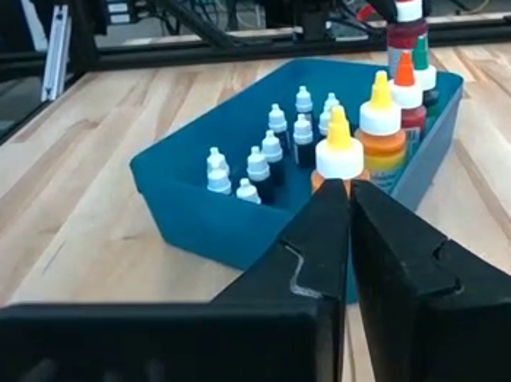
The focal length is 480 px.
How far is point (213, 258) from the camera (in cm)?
32.4
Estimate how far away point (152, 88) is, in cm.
64.9
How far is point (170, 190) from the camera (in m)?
0.303
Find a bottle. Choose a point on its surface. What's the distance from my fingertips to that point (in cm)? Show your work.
Where the fingertips would meet: at (356, 207), depth: about 10.9 cm
Bottle: at (339, 149), depth: about 25.8 cm
Forward = object depth - fingertip depth = 25.8 - 10.9 = 14.9 cm
Right of the fingertips: about 0.5 cm
Down from the fingertips: about -0.6 cm
Total distance = sqrt(forward^2 + right^2 + down^2) = sqrt(14.9^2 + 0.5^2 + (-0.6)^2) = 14.9 cm
